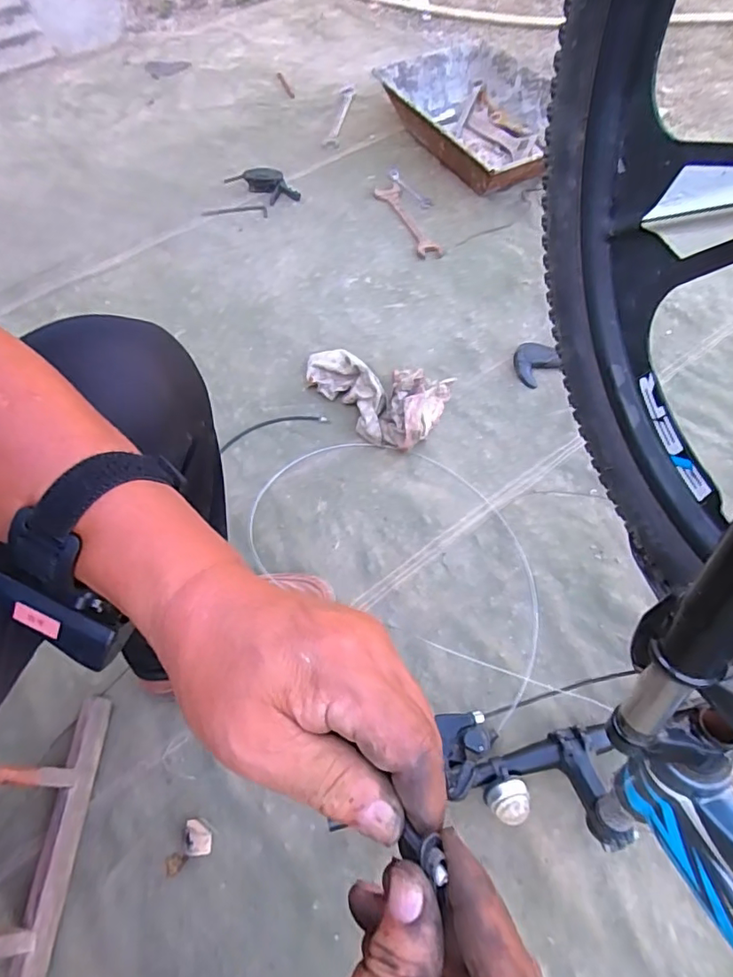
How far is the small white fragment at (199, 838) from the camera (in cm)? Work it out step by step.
Edges: (196, 819), (196, 857)
Actual size: about 4.4 cm
Size in pixels = 857 - 819 = 38 px
Focal length: about 540 px
Depth = focal length * actual size / size in pixels = 540 * 4.4 / 38 = 62.5 cm
